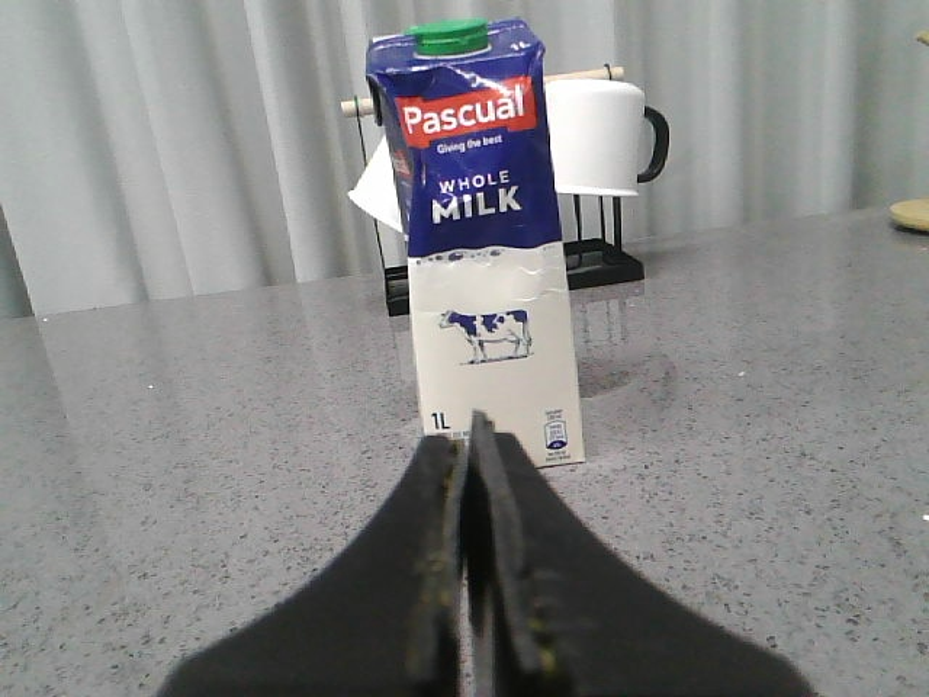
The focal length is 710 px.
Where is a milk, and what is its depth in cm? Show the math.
Position in the image: (482, 247)
Edges: (408, 253), (561, 238)
Size in pixels = √((561 - 408)² + (253 - 238)²) = 154 px
Actual size ≈ 6.5 cm
Distance from the camera = focal length × actual size / size in pixels = 710 × 6.5 / 154 = 30.0 cm
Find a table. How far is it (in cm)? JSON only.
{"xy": [174, 436], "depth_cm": 43.1}
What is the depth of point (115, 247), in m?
0.766
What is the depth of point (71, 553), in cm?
32.2
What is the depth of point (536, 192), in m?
0.295
